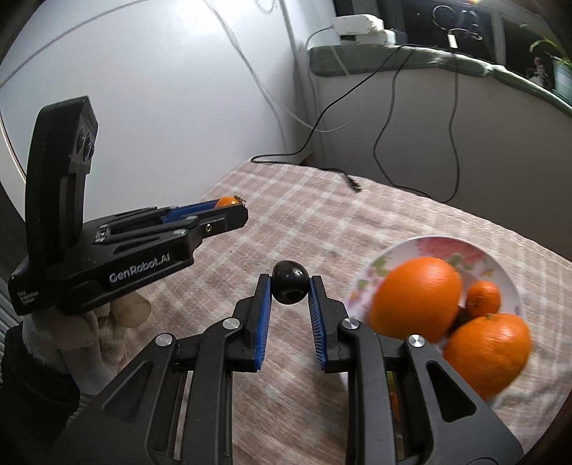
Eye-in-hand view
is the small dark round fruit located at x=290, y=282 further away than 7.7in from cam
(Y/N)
N.

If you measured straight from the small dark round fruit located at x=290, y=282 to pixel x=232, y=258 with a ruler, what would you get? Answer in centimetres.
15.9cm.

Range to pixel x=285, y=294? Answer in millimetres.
111mm.

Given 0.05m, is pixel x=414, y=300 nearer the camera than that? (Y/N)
N.

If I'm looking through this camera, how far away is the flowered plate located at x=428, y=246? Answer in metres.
0.175m.

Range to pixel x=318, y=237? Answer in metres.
0.251m.

